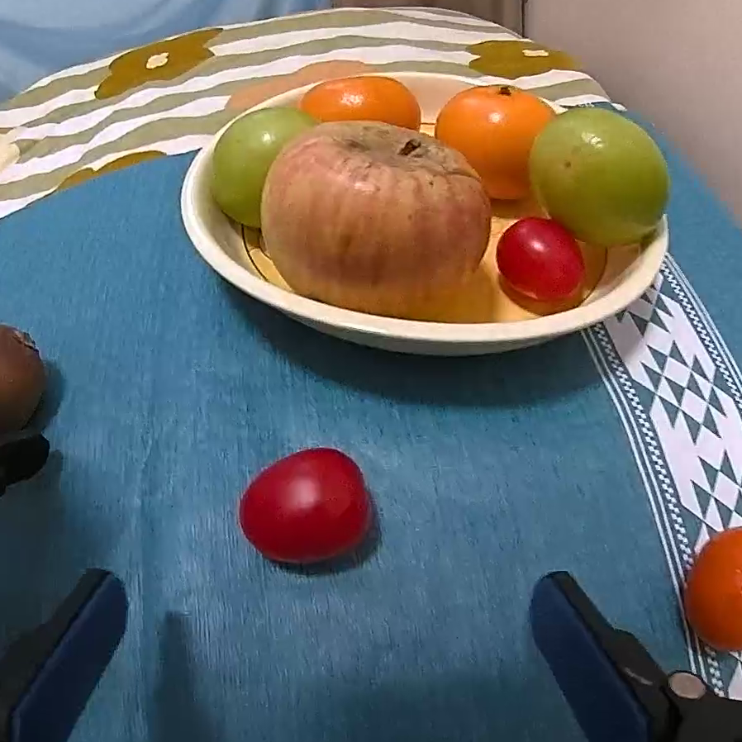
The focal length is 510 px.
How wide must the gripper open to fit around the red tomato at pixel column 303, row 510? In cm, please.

3.5 centimetres

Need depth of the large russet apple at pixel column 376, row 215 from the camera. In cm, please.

12.0 centimetres

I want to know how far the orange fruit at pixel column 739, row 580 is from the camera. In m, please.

0.098 metres

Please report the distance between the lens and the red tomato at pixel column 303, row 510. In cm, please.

12.7 centimetres

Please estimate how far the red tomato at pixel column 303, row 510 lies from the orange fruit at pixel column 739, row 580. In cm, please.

12.2 centimetres

